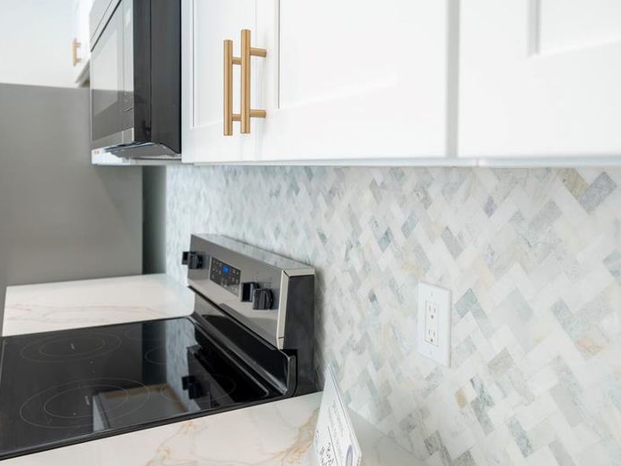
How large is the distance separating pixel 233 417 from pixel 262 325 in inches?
8.8

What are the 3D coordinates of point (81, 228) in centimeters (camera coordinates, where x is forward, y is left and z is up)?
(246, 94, 2)

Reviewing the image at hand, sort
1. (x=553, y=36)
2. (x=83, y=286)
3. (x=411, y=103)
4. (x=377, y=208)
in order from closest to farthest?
(x=553, y=36) < (x=411, y=103) < (x=377, y=208) < (x=83, y=286)

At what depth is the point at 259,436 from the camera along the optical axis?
3.31ft

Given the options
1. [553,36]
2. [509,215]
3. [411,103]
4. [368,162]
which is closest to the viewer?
[553,36]

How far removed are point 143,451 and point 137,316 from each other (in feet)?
3.08

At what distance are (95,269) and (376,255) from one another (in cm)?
177

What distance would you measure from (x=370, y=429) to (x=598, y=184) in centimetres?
62

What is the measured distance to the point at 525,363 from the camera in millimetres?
735

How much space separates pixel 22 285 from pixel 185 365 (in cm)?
125

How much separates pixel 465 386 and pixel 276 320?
0.46 m

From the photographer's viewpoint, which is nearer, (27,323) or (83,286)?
(27,323)

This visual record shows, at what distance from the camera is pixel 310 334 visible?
1235 mm

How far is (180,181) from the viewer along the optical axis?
7.70 feet

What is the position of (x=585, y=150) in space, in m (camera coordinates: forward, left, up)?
(0.34, -0.17, 0.05)

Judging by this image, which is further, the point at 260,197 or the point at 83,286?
the point at 83,286

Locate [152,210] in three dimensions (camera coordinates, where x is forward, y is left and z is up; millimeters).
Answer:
(2743, 728, 104)

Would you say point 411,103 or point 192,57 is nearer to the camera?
point 411,103

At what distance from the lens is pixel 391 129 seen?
50 centimetres

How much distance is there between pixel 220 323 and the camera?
1.53 meters

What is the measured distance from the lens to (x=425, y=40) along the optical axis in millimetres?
461

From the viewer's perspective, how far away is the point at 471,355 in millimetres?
824

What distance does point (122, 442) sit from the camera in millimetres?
982
